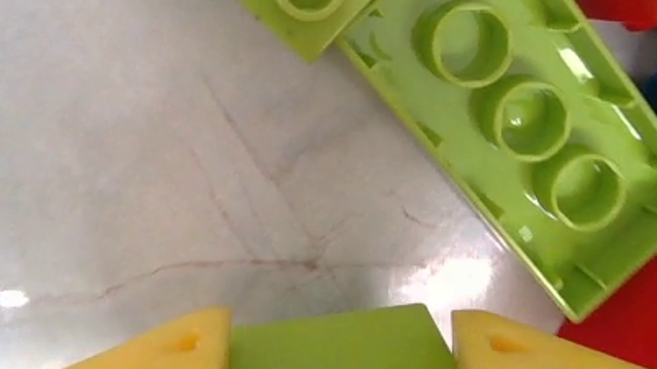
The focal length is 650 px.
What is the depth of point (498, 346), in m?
0.080
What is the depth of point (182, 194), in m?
0.107
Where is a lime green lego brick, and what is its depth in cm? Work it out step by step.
Pixel: (474, 45)
Endpoints: (454, 176), (605, 50)
Size in the image = √((605 − 454)² + (176 − 50)²) = 197 px
Real size ≈ 3.0 cm
Distance from the camera = focal length × real size / size in the image = 650 × 3.0 / 197 = 9.9 cm
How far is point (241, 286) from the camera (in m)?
0.111
